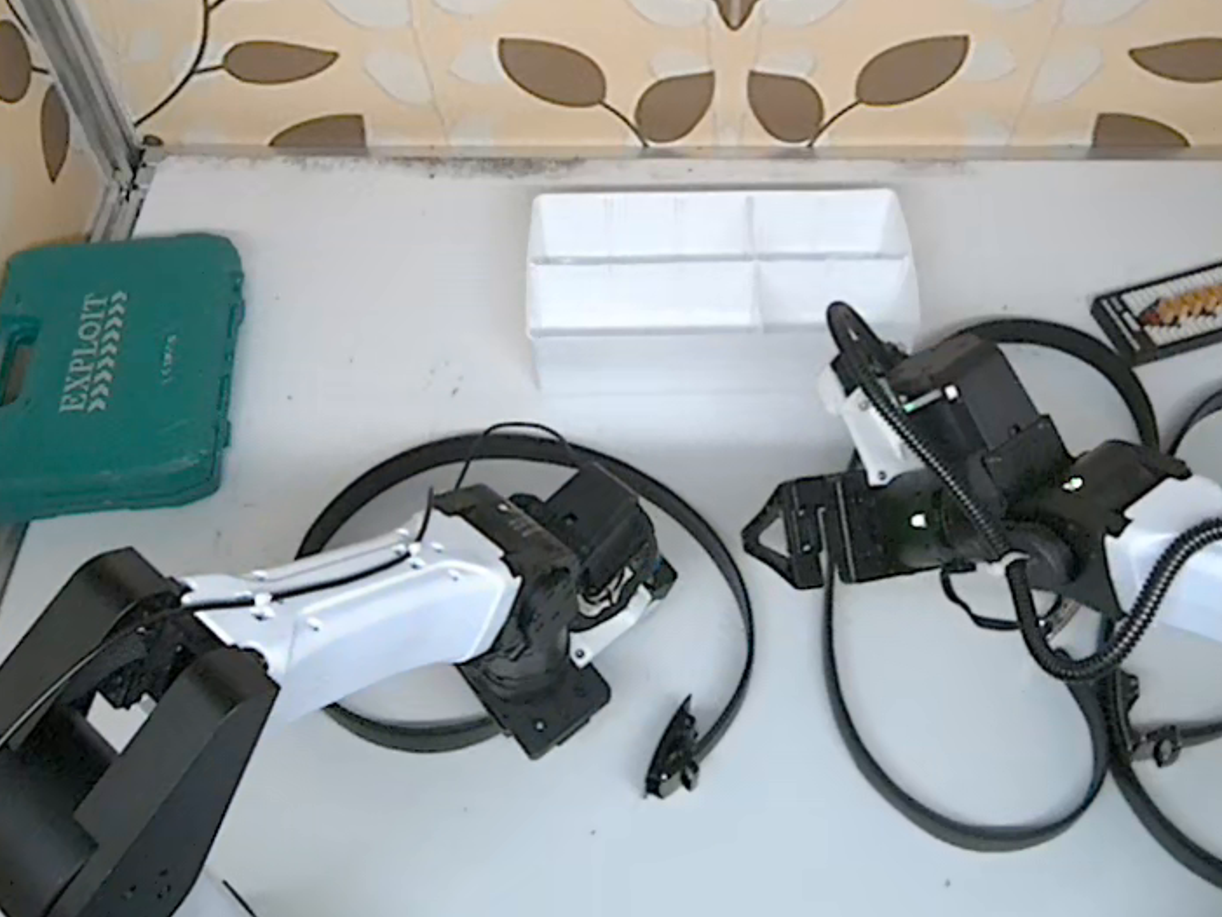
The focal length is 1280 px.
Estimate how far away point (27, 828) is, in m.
0.452
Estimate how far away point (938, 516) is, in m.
0.732
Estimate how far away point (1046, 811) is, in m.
0.845
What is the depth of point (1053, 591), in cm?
63.7
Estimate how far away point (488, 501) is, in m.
0.690
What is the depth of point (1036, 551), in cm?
63.1
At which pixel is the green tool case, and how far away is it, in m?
(112, 368), 1.009 m
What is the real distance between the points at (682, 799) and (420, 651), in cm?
34.0
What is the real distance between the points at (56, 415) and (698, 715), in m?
0.540
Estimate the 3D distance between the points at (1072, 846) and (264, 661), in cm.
59.6
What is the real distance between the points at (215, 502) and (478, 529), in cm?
44.4
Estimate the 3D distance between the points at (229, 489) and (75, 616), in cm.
53.6
